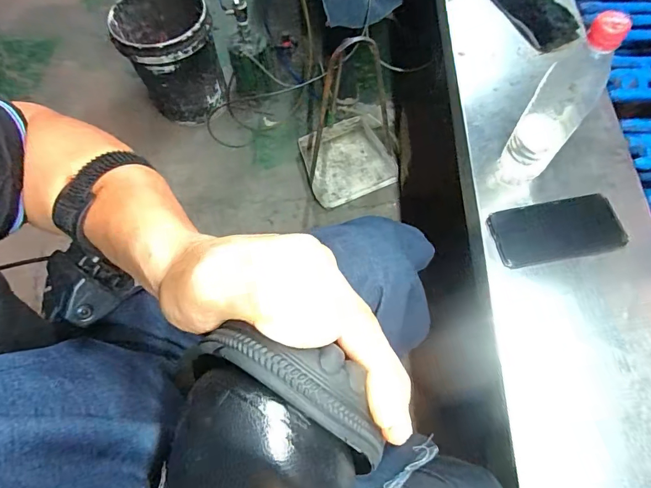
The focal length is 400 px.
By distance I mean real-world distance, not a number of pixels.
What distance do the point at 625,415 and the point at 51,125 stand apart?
0.62 metres

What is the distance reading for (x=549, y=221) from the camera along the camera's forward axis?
54.0 centimetres

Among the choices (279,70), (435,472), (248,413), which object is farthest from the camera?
(279,70)

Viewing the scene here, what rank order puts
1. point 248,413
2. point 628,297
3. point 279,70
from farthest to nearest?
1. point 279,70
2. point 628,297
3. point 248,413

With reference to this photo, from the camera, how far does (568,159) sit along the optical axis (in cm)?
58.6

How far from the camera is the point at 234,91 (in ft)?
5.56

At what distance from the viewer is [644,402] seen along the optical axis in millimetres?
447

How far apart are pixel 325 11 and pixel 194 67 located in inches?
21.19

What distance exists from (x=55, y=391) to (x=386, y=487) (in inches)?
12.26

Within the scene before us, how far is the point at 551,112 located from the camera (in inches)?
18.32

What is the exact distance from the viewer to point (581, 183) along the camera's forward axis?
0.57 m

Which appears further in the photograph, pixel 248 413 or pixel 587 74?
pixel 587 74

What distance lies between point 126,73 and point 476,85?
1.79 m

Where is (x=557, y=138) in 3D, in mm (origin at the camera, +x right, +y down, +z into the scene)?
(294, -133, 501)

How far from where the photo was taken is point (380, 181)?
5.104 ft

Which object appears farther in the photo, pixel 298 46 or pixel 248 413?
pixel 298 46

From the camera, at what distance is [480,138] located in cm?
61.1

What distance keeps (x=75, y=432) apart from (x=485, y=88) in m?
0.70

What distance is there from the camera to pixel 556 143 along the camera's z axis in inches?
19.81

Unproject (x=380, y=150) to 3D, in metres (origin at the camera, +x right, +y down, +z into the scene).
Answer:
(0.216, -0.368, 1.571)

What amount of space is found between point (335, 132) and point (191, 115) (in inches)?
24.49

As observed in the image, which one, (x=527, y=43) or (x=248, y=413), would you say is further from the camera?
(x=527, y=43)

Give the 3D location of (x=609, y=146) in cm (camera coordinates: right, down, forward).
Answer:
(42.8, -14.8, 59.5)
